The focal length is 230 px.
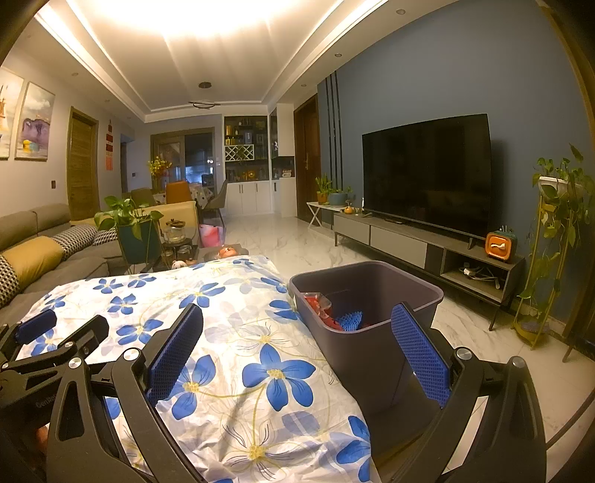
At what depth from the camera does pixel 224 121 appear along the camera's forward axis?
444.4cm

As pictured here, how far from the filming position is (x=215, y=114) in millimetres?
4242

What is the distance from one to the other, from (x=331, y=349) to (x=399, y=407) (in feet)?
1.05

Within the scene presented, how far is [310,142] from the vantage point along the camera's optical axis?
3.89m

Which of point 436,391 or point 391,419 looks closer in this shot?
point 436,391

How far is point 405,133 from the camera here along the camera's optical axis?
1661 millimetres

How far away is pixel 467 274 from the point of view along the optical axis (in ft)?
3.75

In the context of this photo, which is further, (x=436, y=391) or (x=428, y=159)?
(x=428, y=159)

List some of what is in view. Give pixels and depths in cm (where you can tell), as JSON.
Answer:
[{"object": "red wrapper", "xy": [318, 307]}, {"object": "bin", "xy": [372, 316], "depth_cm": 52.8}]

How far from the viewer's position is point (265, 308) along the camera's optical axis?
0.38m

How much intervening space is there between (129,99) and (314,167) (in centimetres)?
366.0

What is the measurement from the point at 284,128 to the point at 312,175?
4.327ft

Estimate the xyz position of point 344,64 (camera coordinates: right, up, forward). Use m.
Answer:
(0.647, 2.462, 2.375)

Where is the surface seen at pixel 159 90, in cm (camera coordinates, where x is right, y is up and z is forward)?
(-238.5, 268.1, 279.2)

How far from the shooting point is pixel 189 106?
3835 mm

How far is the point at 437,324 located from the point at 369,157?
1.77 metres

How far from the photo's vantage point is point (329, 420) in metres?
0.21

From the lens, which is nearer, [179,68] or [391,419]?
[391,419]
